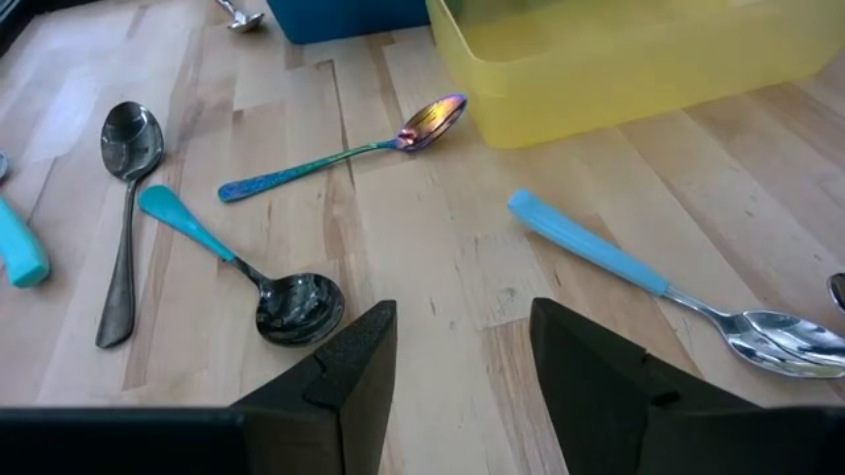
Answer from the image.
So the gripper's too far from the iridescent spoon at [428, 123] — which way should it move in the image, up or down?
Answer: Up
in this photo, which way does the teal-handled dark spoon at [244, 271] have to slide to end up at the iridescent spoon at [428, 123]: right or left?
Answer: Right
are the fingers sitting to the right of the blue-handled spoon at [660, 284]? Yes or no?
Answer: No
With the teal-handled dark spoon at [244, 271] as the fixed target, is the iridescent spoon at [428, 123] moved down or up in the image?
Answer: Down
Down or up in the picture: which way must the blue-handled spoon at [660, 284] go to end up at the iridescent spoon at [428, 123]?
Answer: Up
